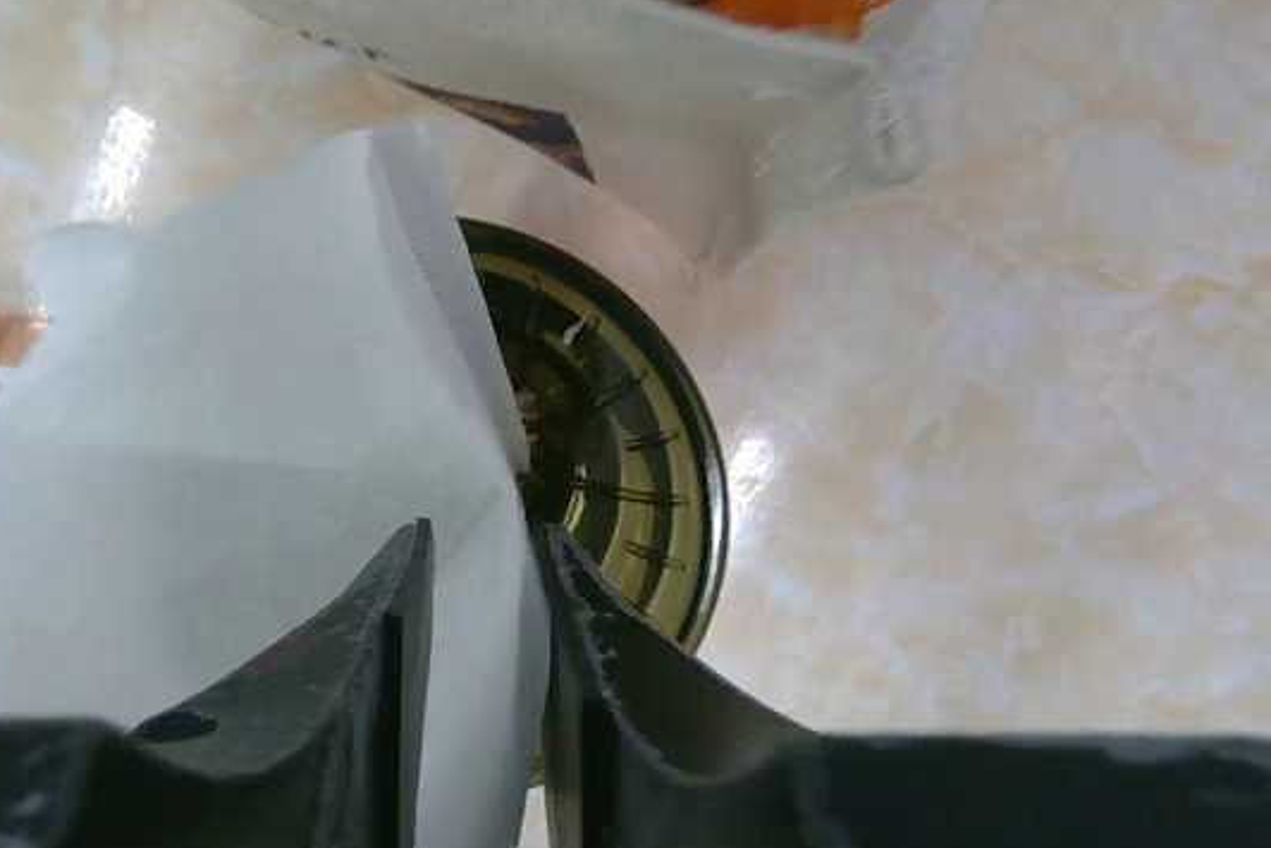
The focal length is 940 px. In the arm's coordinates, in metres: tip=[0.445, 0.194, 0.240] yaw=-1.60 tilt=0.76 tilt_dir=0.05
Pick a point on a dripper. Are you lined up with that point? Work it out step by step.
Dripper: pixel (631, 459)
Spot straight below the gripper: (483, 539)
Offset right in the picture ≈ 0.025 m
Offset up in the picture ≈ 0.009 m
Picture right, in the arm's axes = (cos(yaw), sin(yaw)) = (cos(-1.60), sin(-1.60)) = (-0.029, -1.000)
Picture up, in the arm's axes = (-sin(yaw), cos(yaw)) = (1.000, -0.029)
Move = offset right × picture right + offset up × picture up = 0.025 × (-0.029, -1.000) + 0.009 × (1.000, -0.029) = (0.008, -0.025) m
Target = tip + move = (0.445, 0.194) + (0.008, -0.025) = (0.453, 0.169) m
Distance to move = √(0.008² + (-0.025)²) = 0.026 m
Lined up (within 0.02 m)? 0.026 ≥ 0.02, so no
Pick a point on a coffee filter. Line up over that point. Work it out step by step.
Coffee filter: pixel (220, 455)
Spot straight below the gripper: (483, 539)
Offset right in the picture ≈ -0.047 m
Offset up in the picture ≈ 0.012 m
Picture right, in the arm's axes = (cos(yaw), sin(yaw)) = (cos(-1.60), sin(-1.60)) = (-0.029, -1.000)
Picture up, in the arm's axes = (-sin(yaw), cos(yaw)) = (1.000, -0.029)
Move = offset right × picture right + offset up × picture up = -0.047 × (-0.029, -1.000) + 0.012 × (1.000, -0.029) = (0.013, 0.047) m
Target = tip + move = (0.445, 0.194) + (0.013, 0.047) = (0.458, 0.241) m
Distance to move = √(0.013² + 0.047²) = 0.049 m
Lined up before moving (within 0.02 m)? 0.049 ≥ 0.02, so no
